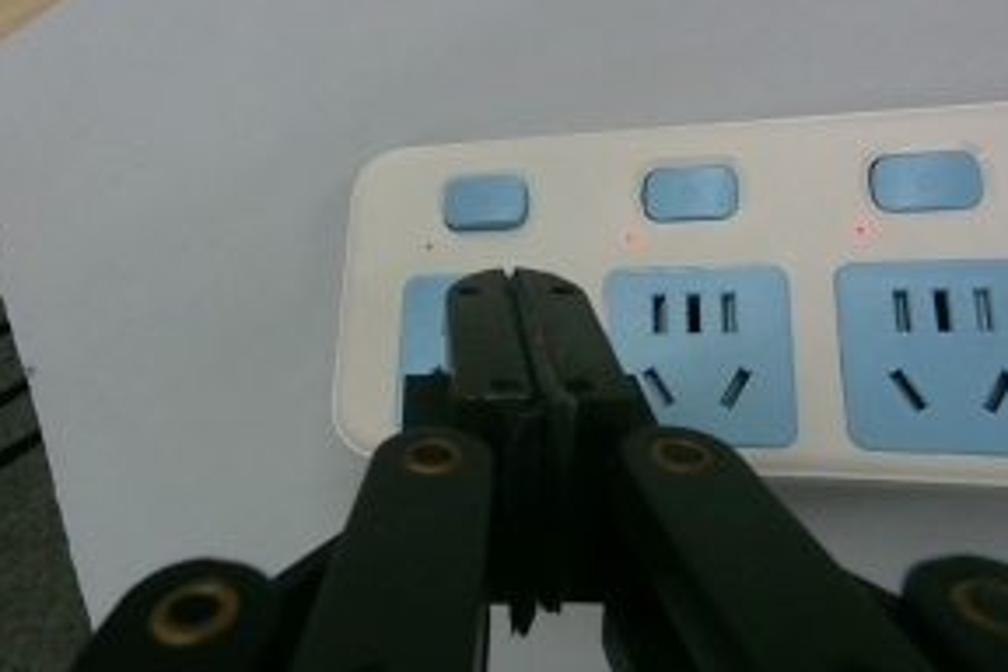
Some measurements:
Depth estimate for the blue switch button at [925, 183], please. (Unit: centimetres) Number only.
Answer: 14.0
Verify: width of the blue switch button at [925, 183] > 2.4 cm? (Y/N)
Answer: N
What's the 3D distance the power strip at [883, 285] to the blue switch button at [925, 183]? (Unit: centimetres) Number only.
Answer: 2.1
